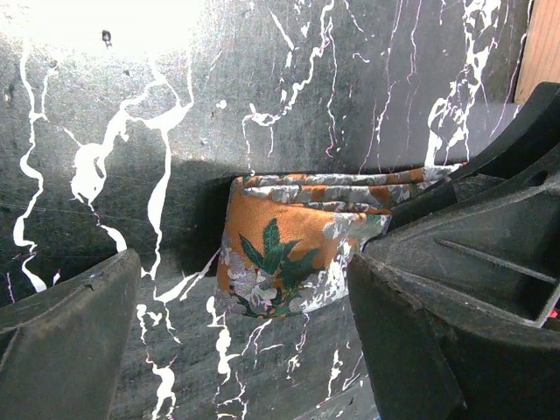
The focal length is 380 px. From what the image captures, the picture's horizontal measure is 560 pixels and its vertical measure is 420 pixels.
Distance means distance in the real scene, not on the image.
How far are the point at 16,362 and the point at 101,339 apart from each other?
0.136 ft

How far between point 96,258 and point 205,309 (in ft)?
0.199

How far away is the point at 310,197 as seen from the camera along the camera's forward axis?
19.0cm

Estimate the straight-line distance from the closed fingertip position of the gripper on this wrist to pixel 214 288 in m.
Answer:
0.038

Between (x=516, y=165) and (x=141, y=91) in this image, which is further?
(x=516, y=165)

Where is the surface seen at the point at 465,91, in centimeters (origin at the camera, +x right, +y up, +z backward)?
(12.6, 8.1, -26.8)

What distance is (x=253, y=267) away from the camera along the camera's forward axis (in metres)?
0.146

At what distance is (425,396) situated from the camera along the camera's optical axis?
8.6cm

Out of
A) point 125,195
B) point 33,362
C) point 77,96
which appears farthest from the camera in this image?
point 125,195

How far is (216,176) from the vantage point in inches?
6.27

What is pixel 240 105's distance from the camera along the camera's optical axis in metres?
0.156

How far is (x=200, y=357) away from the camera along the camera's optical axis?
185mm

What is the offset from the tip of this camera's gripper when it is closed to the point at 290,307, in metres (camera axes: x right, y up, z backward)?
(0.019, -0.021, -0.006)

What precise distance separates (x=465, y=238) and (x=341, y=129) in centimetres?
7.9

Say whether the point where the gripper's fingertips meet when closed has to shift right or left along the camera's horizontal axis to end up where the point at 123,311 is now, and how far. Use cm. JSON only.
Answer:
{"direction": "left", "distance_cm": 3.8}

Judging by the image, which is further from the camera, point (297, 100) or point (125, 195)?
point (297, 100)

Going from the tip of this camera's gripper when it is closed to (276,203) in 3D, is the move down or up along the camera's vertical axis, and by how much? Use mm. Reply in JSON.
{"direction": "up", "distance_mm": 22}

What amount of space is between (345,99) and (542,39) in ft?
0.659

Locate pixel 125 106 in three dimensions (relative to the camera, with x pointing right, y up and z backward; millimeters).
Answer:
(-53, 36, -127)

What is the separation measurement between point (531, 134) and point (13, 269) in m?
0.228

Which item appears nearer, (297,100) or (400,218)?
(297,100)

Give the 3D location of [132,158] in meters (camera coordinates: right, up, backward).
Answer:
(-0.054, 0.019, -0.134)

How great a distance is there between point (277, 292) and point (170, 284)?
0.048 meters

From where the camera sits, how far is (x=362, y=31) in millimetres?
189

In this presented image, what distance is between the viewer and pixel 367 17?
0.188 metres

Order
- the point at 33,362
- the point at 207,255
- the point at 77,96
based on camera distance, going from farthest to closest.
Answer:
the point at 207,255 → the point at 77,96 → the point at 33,362

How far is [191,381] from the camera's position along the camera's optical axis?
18.6cm
